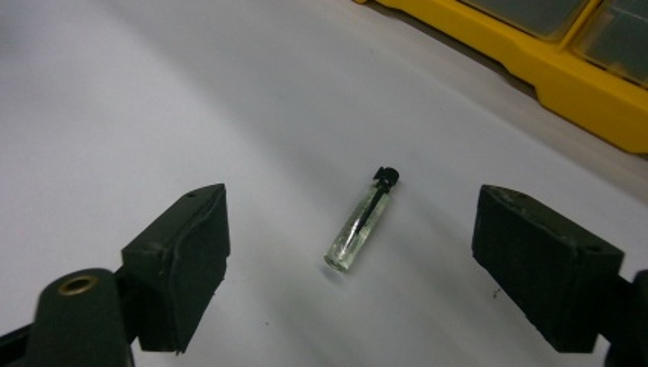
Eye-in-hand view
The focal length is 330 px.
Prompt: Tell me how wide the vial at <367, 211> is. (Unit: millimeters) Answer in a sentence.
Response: The width across the vial at <367, 211> works out to 10 mm.

